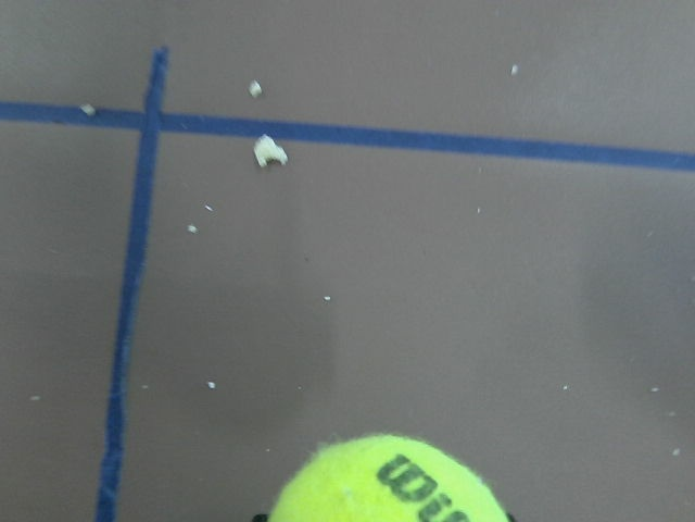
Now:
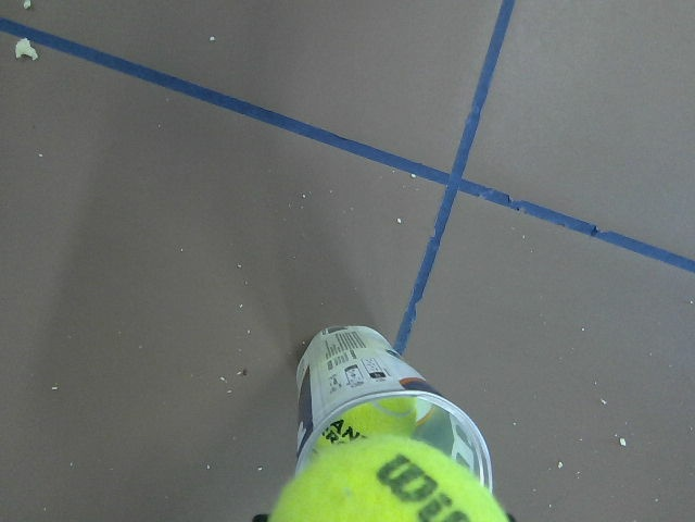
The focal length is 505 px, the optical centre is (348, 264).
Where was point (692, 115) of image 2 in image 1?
out of view
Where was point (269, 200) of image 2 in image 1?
[644, 306]
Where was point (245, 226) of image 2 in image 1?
[624, 349]
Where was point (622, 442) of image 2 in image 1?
out of view
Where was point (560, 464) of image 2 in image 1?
out of view
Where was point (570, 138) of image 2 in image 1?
out of view
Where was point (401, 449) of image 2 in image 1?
moved
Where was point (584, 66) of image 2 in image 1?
out of view
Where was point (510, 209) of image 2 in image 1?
out of view
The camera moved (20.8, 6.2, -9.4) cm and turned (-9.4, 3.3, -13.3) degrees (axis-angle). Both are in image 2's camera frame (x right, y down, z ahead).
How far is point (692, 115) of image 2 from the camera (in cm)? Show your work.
In image 1: out of view, so can't triangulate
Depth by eye ~ 42.4 cm
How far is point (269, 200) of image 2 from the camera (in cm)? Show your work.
In image 1: (644, 306)
Lens distortion: small
Corrected for the turn = (644, 306) rotated by (9.4, -3.3, 13.3) degrees = (596, 285)
Disparity in x = 596 - 269 = 327 px
Pixels from centre = 596 - 348 = 248 px
Depth = (focal length * move right - pixels from centre * move ahead) / disparity = (505 * 20.8 - 248 * (-9.4)) / 327 = (10504 - (-2331.2)) / 327 = 12835.2 / 327 = 39.3 cm
